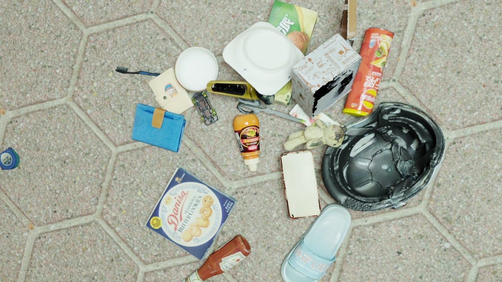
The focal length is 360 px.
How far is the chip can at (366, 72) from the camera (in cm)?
89.0
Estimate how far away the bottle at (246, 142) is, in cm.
92.6
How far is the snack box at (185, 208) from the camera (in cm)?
94.8
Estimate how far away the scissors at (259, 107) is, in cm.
90.5
